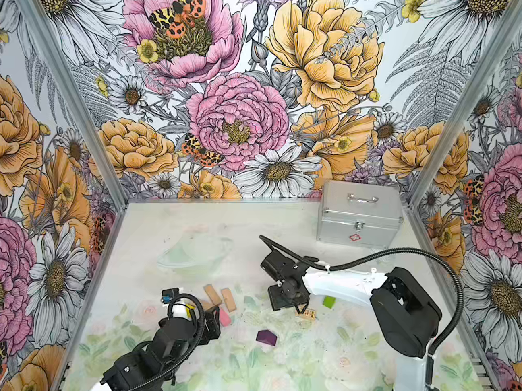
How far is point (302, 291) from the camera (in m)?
0.697
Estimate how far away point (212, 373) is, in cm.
82.2
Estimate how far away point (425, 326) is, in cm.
51.5
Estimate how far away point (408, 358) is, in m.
0.528
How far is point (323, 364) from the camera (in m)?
0.847
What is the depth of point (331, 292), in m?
0.633
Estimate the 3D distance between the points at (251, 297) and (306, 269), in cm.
34.6
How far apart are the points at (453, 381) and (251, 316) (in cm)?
56.9
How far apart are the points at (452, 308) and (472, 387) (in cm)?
23.8
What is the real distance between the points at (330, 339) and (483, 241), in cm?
54.1
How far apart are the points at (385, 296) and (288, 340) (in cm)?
45.2
